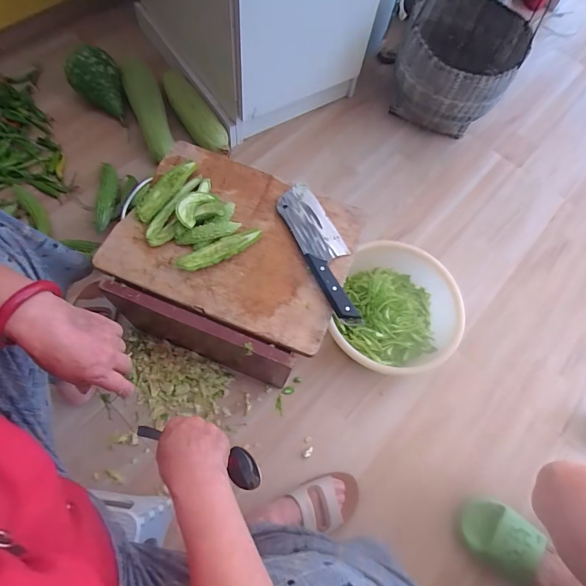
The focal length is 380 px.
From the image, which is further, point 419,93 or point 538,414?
point 419,93

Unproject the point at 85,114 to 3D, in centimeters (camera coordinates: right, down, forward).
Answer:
(-55.7, -48.0, 101.8)

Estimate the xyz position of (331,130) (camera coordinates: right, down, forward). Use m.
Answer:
(0.109, -0.458, 1.071)

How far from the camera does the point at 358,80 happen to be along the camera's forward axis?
1.12 meters

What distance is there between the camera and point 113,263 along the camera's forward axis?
0.61m

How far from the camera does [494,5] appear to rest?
97.8cm

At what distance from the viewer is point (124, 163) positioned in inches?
36.73

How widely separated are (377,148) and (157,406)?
2.857 ft

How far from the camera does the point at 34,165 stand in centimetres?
90.1

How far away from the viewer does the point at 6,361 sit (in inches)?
16.53

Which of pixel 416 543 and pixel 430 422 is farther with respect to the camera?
pixel 430 422

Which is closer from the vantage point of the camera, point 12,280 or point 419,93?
point 12,280

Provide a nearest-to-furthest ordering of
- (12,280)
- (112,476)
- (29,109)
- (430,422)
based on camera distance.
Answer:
(12,280)
(112,476)
(430,422)
(29,109)

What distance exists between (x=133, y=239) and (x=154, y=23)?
2.517 feet

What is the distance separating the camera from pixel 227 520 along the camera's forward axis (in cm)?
34.0

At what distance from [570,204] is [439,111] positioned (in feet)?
1.44

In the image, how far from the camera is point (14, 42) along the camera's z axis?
102.1 cm

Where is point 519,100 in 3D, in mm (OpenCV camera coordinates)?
(703, -597, 1178)

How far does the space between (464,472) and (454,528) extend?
0.10 m

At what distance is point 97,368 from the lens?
1.285 ft

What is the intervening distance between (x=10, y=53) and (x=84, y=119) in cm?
28.0

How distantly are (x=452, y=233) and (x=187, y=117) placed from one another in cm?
74.1

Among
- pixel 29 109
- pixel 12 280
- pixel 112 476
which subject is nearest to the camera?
pixel 12 280
